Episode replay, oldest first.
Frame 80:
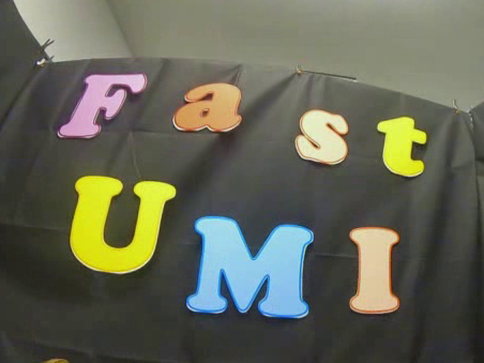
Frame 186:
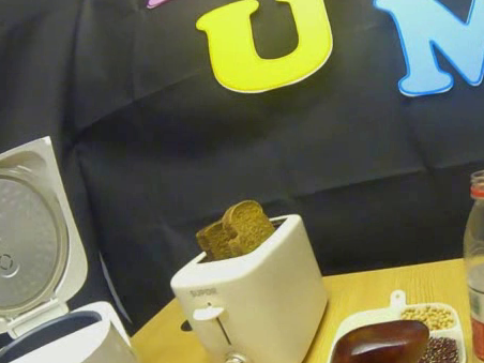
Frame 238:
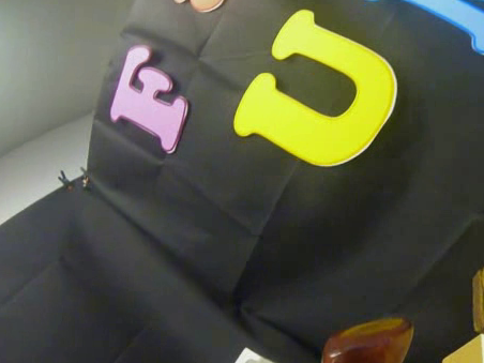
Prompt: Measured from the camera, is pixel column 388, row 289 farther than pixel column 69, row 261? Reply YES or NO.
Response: NO

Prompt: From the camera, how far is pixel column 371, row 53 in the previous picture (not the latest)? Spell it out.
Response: Two feet

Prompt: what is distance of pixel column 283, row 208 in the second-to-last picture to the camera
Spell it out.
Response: Three feet

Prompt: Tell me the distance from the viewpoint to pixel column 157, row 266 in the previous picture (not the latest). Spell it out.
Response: Three feet

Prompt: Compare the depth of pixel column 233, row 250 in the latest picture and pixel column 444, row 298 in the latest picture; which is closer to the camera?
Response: Pixel column 444, row 298 in the latest picture

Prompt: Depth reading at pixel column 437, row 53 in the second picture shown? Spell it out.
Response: Two feet

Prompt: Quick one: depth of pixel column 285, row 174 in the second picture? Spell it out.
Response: Three feet

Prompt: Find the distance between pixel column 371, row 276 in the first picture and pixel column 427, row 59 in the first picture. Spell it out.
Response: Seven feet

